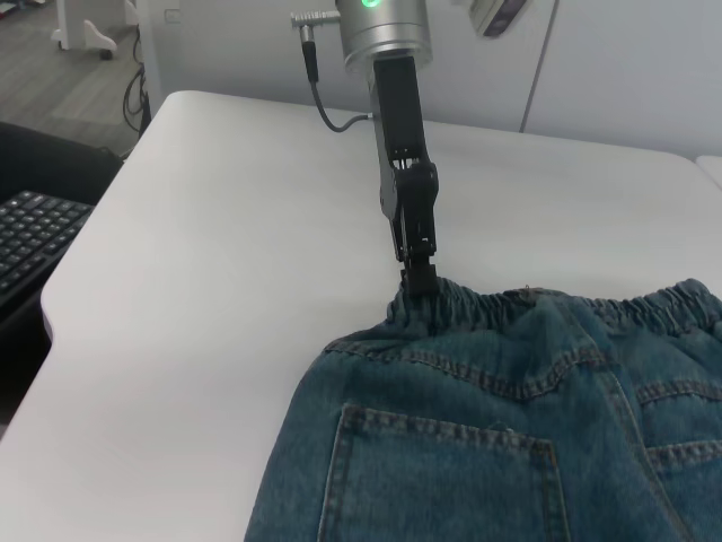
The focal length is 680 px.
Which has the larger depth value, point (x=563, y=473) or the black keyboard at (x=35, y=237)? It would be the black keyboard at (x=35, y=237).
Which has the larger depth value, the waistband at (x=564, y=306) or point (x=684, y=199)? It would be point (x=684, y=199).
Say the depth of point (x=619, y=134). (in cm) Looks like 76.5 cm.
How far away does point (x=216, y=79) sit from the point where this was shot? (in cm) Close to 76.3 cm.
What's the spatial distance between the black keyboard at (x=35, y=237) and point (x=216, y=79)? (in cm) I'd say 25.5 cm.
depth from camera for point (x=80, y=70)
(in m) The depth is 2.680 m.
